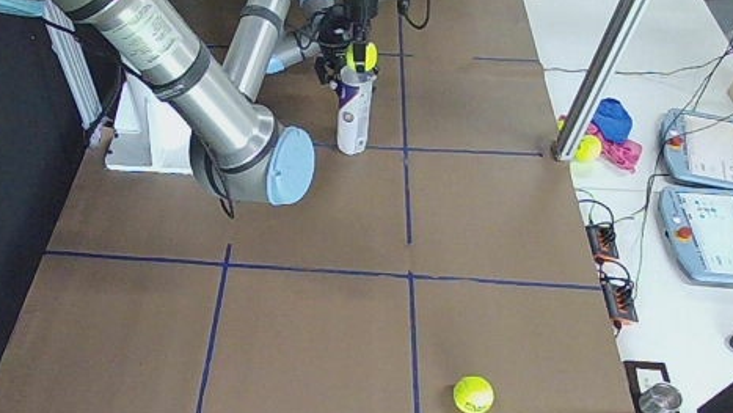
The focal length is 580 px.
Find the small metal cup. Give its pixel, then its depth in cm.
(658, 401), 107.9 cm
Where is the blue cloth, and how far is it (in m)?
(611, 116), 1.671 m
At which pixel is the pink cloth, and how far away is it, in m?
(627, 154), 1.573 m
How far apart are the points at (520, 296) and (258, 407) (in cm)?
59.0
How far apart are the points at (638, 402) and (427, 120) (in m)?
0.845
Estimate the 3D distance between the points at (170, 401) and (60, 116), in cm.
84.6
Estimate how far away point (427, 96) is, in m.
1.583
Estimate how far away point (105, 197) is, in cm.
136.2
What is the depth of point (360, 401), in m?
1.070
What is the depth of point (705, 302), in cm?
131.9
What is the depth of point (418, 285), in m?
1.225
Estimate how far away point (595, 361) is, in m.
1.119
